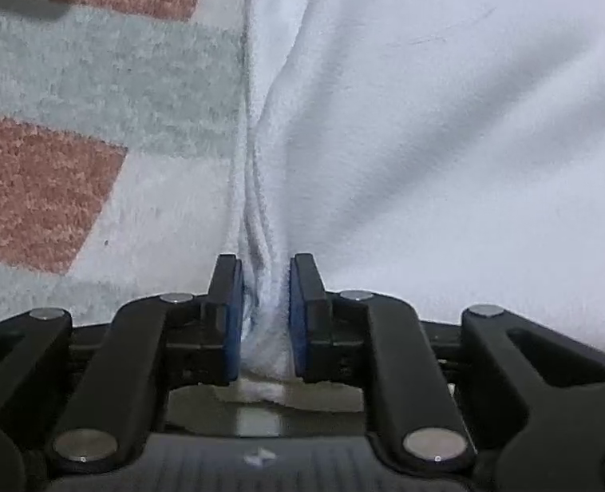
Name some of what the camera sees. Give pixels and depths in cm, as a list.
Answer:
- folded white garment [489,40]: 16.4 cm

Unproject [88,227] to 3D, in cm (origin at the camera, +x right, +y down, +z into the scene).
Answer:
(-7.2, -0.5, 19.2)

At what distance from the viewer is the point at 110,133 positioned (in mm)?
208

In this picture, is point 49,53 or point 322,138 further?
point 49,53

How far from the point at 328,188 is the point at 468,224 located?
0.134 ft

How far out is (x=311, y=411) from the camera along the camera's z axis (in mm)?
168

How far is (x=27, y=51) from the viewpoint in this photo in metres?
0.22

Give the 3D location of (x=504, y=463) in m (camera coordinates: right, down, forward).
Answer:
(0.022, 0.025, 0.061)

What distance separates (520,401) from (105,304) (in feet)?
0.47

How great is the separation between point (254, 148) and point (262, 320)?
0.148 feet

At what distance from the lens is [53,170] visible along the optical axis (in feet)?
0.66

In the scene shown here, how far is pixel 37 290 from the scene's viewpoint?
0.597 feet

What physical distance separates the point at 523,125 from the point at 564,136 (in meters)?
0.01

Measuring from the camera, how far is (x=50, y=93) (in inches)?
8.39

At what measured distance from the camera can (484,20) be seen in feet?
0.55

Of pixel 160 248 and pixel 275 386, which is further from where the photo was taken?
pixel 160 248

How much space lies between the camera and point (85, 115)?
8.27 inches
